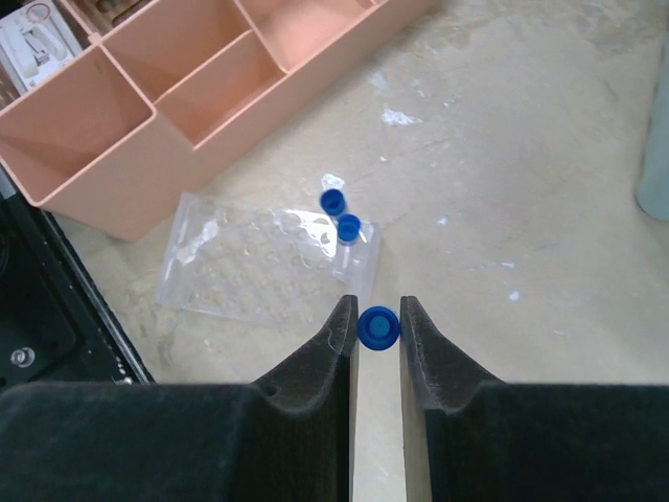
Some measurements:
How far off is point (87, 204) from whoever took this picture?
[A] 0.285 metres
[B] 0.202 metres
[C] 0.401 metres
[A] 0.285 metres
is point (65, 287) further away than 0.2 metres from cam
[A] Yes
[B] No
[A] Yes
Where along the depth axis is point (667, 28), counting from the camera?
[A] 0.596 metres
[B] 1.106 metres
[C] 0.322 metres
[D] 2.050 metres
[C] 0.322 metres
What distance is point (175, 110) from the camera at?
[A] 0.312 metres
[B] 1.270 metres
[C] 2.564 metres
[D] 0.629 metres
[A] 0.312 metres
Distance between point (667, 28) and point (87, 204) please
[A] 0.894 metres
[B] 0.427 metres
[B] 0.427 metres
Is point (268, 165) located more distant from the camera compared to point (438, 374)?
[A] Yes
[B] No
[A] Yes
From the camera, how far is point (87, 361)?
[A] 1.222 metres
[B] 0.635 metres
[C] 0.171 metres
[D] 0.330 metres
[D] 0.330 metres
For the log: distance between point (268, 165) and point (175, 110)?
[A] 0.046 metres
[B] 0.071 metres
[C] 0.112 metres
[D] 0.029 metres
[B] 0.071 metres
